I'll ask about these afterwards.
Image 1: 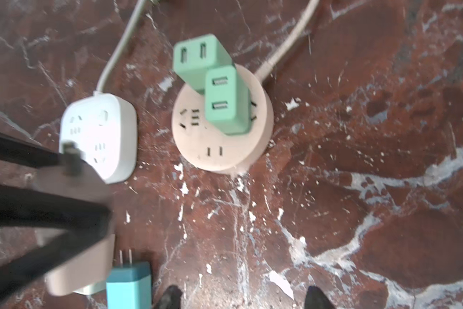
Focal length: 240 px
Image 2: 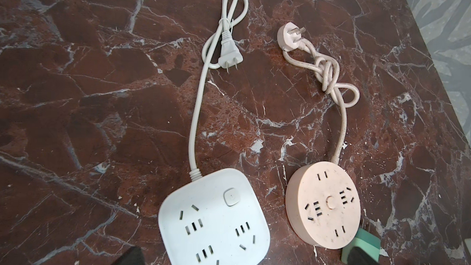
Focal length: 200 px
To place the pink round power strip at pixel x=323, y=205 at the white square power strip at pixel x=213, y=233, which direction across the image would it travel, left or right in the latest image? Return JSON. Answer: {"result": "left"}
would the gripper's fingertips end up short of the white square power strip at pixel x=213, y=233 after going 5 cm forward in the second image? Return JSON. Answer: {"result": true}
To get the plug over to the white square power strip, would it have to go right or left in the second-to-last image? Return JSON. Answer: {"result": "left"}
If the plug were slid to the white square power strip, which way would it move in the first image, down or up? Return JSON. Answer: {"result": "down"}
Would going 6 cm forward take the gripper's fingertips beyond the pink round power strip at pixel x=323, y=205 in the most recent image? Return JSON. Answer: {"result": false}
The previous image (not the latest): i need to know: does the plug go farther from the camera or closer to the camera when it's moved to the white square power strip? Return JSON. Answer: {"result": "farther"}
